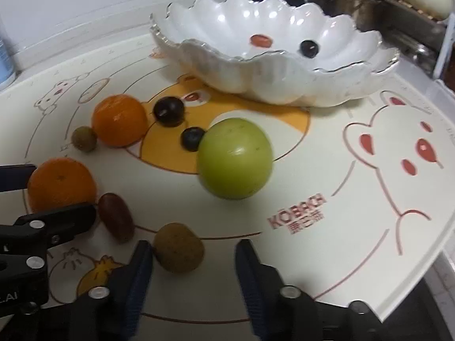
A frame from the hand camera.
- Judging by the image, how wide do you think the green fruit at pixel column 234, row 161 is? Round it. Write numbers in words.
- Four centimetres.
